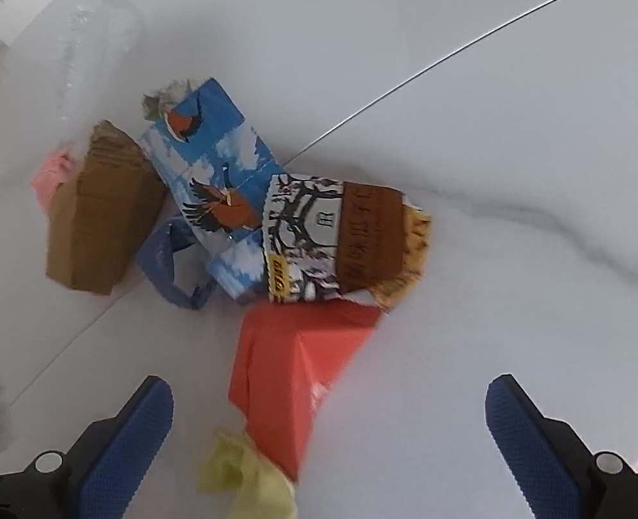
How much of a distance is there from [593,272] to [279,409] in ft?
0.464

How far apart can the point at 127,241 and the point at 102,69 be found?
0.229 metres

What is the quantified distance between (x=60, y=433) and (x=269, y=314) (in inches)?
7.57

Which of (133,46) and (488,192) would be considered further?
(133,46)

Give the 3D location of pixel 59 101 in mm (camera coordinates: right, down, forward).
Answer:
(-271, -167, 325)

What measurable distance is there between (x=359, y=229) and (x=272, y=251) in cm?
3.5

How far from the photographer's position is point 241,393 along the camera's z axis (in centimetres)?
15.3

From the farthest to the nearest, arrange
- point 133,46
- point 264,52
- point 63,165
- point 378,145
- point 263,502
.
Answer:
point 133,46
point 63,165
point 264,52
point 378,145
point 263,502

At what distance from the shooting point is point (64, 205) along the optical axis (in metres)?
0.189

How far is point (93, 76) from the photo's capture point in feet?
1.023

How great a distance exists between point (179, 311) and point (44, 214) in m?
0.188

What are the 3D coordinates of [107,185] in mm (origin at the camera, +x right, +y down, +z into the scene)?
(-113, -40, 188)

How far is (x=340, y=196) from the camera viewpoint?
0.156 metres

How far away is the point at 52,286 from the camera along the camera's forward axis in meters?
0.245

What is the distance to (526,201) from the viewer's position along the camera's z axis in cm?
15.7

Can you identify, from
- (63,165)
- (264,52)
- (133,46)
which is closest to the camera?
(264,52)

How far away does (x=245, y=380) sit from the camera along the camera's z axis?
0.152 meters

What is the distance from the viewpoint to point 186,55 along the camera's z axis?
26.3 cm

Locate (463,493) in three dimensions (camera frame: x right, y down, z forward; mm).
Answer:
(58, 95, 133)

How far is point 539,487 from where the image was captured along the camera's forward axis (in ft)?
0.226

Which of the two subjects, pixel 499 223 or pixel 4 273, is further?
pixel 4 273

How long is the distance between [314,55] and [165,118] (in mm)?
99

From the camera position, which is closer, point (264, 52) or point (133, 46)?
point (264, 52)
